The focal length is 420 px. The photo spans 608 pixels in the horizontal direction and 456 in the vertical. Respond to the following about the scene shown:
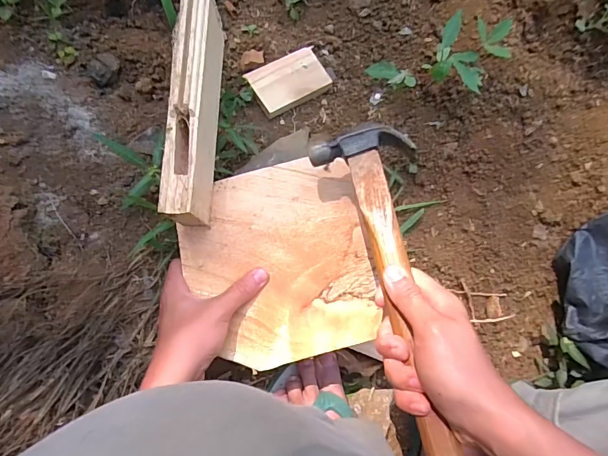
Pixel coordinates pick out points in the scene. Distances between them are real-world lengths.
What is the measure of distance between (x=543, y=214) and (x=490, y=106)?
152 mm

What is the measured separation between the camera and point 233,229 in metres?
0.438

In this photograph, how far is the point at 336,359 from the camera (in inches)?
19.38

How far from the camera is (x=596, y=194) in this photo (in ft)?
1.799

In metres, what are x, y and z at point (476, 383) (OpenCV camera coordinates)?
(0.114, 0.103, 0.280)

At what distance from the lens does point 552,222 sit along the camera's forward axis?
547 millimetres

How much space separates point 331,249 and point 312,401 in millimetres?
171

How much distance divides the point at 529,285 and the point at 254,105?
0.436 m

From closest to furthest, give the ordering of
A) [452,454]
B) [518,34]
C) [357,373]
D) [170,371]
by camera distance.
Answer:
[452,454]
[170,371]
[357,373]
[518,34]

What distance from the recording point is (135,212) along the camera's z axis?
49.2cm

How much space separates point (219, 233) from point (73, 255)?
0.531ft

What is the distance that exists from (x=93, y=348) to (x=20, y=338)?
0.064 metres

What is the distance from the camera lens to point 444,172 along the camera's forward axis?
1.789 ft

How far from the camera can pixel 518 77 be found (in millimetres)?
533

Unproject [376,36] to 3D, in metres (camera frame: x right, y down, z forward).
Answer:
(0.099, -0.264, 0.590)

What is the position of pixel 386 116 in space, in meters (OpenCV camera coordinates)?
(0.110, -0.148, 0.567)

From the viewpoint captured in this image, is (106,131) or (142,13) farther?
(142,13)

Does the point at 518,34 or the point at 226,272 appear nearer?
the point at 226,272

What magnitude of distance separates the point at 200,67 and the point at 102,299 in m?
0.260

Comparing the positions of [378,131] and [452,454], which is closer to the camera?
[452,454]

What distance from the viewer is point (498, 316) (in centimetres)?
53.9

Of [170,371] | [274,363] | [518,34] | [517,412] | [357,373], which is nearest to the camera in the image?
[517,412]

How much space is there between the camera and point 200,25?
398 millimetres
